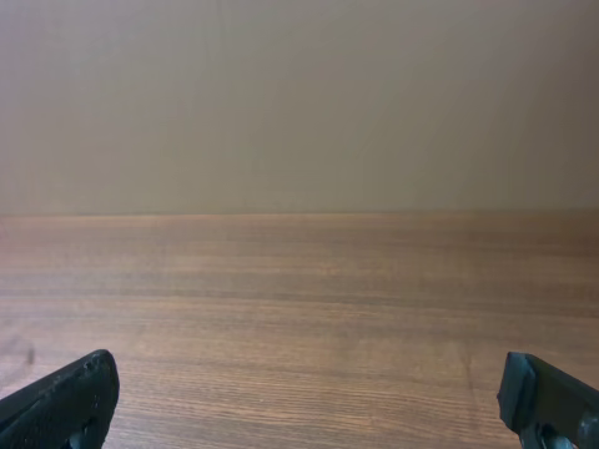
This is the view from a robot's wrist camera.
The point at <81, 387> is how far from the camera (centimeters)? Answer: 8.2
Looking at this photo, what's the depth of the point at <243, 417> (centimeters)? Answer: 30.8
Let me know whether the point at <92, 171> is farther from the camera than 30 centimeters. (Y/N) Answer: Y
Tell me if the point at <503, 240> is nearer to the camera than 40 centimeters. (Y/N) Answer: N
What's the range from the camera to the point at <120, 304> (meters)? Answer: 0.464
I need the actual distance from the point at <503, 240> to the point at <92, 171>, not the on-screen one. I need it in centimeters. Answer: 64.7
